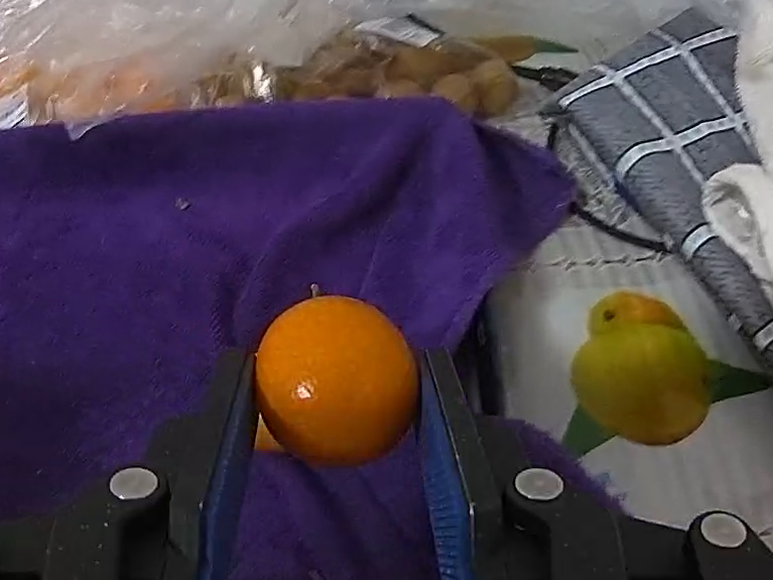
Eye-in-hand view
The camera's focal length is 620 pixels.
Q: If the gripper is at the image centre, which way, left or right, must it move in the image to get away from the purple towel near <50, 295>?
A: right
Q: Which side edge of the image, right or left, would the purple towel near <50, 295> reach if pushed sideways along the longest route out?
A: right
